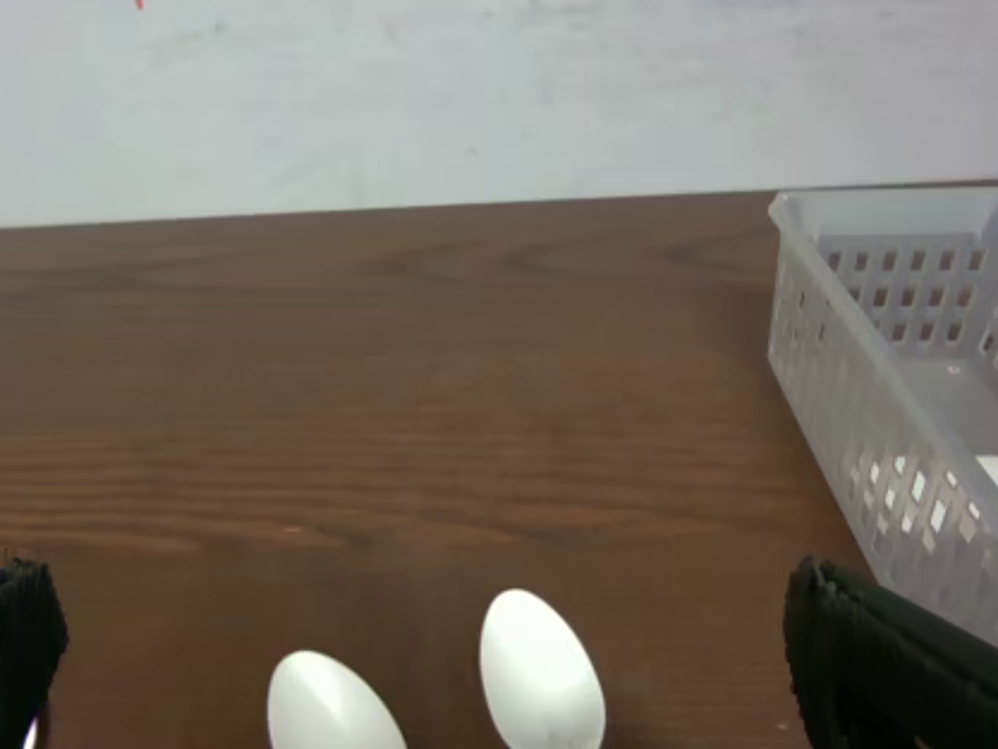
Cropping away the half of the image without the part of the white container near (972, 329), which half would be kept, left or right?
right

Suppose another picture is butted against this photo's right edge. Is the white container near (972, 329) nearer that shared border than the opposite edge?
yes

